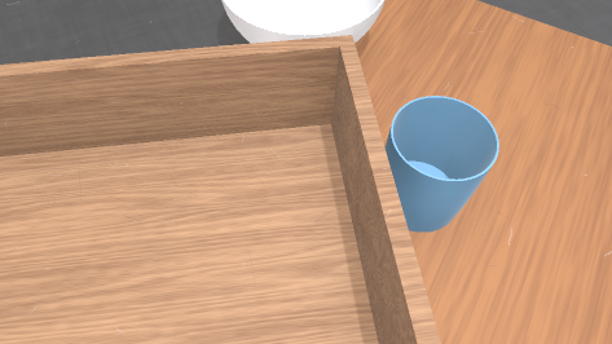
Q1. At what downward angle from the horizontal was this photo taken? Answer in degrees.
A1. About 57°.

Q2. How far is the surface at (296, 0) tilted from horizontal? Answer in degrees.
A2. About 42°.

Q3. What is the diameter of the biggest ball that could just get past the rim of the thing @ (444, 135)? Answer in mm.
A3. About 55 mm.

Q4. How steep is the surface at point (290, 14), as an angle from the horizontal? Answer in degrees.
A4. About 1°.

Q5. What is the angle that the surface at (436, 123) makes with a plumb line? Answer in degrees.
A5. About 1°.

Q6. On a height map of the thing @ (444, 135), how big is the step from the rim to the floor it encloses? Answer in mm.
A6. About 63 mm.

